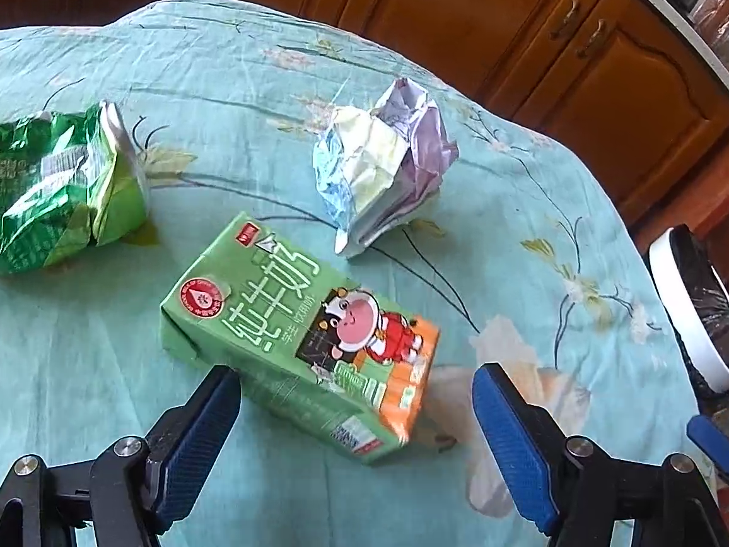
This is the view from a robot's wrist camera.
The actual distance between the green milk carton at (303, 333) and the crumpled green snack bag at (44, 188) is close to 11.2 cm.
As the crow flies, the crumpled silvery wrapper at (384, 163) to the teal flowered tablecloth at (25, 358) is 16.1 cm.
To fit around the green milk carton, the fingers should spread 5.2 cm.
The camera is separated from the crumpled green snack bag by 11.0 cm.
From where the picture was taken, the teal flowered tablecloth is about 10.0 cm away.
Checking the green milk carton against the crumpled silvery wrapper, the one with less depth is the green milk carton.
